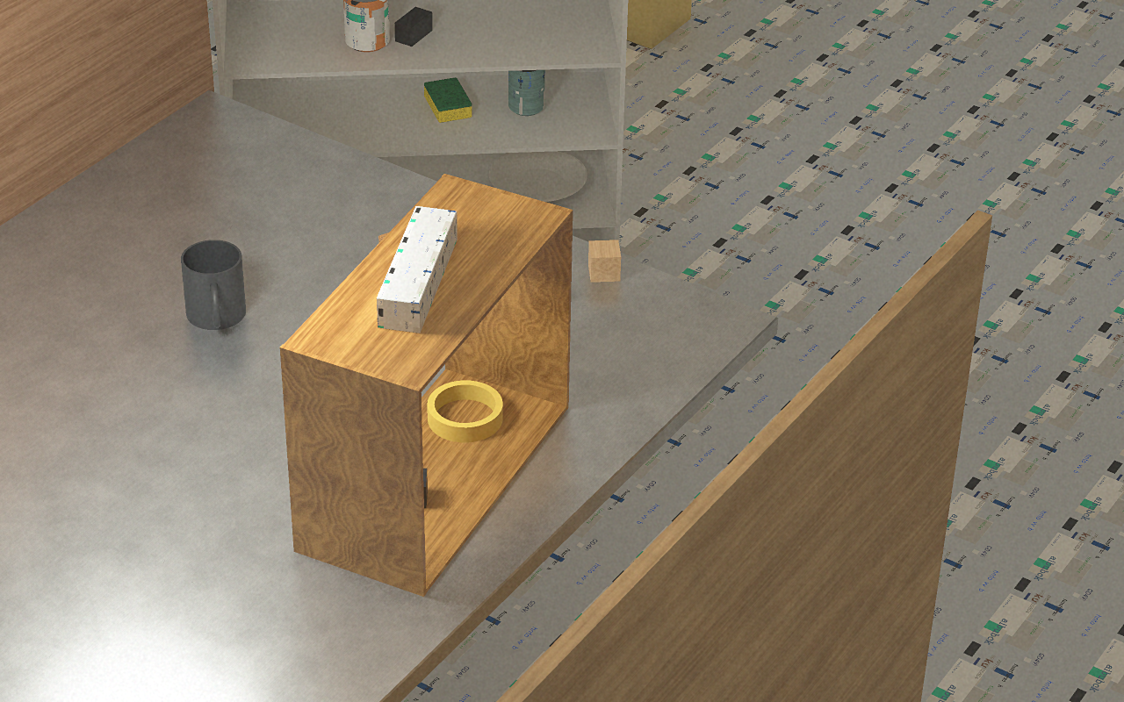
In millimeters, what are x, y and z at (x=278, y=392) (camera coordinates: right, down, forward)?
(-358, 53, 3120)

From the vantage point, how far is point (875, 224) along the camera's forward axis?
4594 millimetres

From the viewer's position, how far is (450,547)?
2885 millimetres

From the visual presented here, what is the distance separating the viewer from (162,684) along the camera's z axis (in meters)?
2.710

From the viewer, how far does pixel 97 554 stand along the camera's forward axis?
2876mm

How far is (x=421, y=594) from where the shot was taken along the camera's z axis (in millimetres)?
2826

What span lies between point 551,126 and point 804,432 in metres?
1.616

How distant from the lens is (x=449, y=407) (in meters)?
3.092

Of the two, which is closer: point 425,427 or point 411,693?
point 425,427

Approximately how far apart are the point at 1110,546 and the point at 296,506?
1.582 meters

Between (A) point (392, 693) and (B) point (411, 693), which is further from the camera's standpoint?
(B) point (411, 693)

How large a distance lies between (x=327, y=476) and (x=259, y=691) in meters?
0.255

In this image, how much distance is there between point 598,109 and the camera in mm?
4277

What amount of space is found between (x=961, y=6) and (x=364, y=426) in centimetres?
286.9

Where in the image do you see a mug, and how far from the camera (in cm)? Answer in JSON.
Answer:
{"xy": [213, 284], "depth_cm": 316.8}

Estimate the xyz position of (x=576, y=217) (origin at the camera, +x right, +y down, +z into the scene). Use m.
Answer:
(0.025, -0.233, 4.298)

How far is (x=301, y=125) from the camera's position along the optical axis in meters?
4.222

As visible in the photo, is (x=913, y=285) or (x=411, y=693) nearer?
(x=913, y=285)
